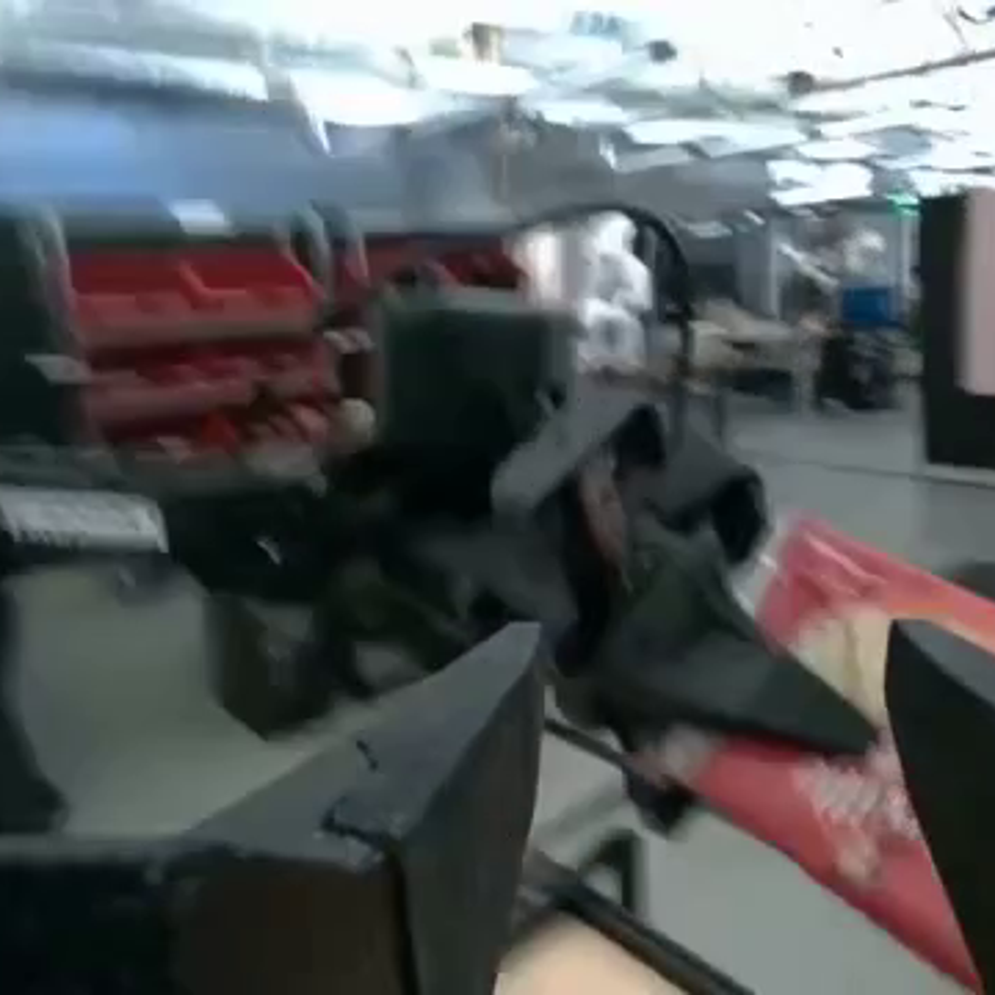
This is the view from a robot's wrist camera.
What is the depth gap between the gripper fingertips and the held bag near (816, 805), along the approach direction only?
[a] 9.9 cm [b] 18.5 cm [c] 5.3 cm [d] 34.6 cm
a
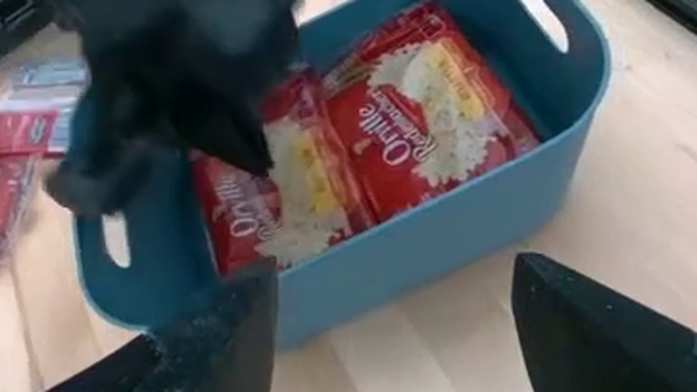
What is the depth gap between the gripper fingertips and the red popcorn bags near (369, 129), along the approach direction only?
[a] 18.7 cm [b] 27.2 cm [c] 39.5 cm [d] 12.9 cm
b
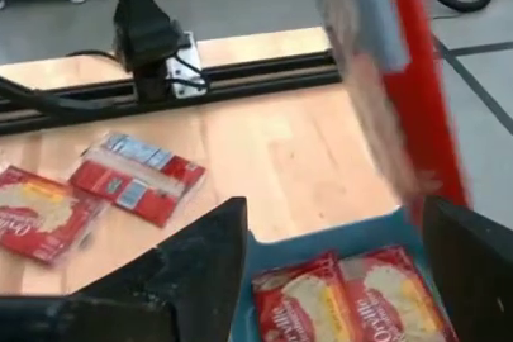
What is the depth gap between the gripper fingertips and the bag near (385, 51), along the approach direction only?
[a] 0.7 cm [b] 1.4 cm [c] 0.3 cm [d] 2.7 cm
d
